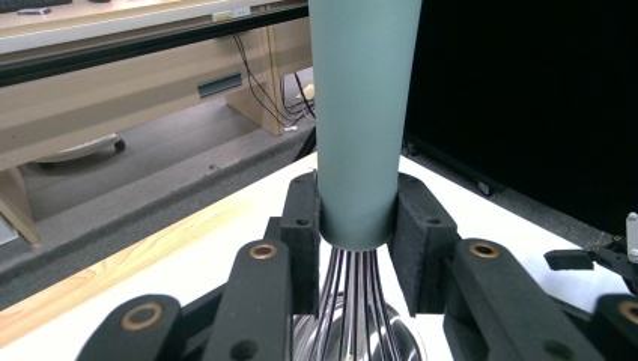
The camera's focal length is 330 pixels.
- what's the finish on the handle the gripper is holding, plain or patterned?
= plain, solid grey-green
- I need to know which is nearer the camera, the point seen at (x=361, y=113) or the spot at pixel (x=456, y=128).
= point seen at (x=361, y=113)
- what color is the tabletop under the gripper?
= white, with a wood-look edge
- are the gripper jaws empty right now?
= No, they're closed on something.
